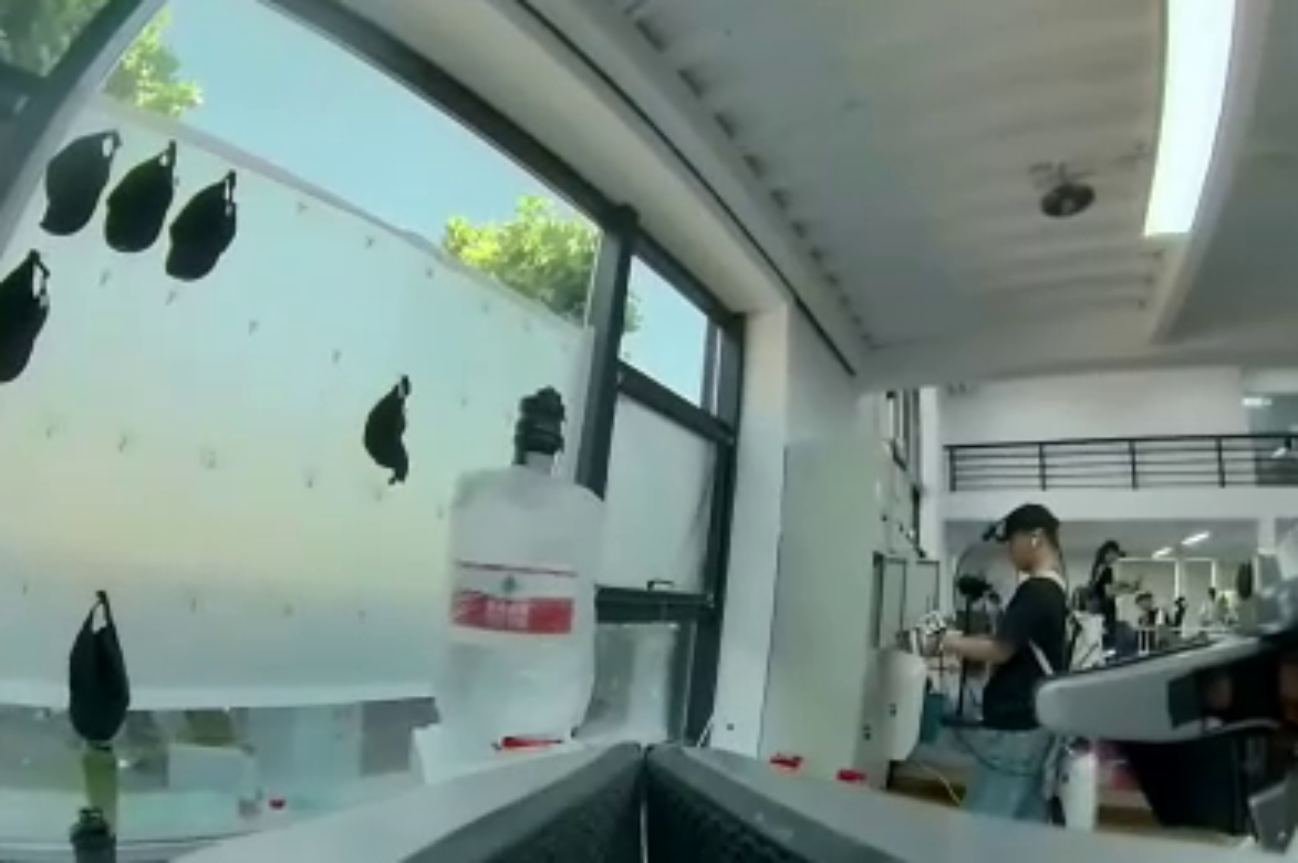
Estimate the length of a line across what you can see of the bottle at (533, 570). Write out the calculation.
Physical span ≈ 22.7 cm
Endpoints: (451, 565), (593, 574)
Apparent span = sqrt((593 - 451)^2 + (574 - 565)^2) = 142 px
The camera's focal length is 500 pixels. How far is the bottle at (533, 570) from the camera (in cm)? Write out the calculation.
Depth = focal length * physical span / apparent span = 500 * 22.7 / 142 = 79.9 cm
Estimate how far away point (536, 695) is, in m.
0.75
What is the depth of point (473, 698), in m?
0.72
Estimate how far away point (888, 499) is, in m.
2.03
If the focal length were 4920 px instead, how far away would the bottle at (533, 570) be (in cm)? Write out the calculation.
Depth = focal length * physical span / apparent span = 4920 * 22.7 / 142 = 786.5 cm
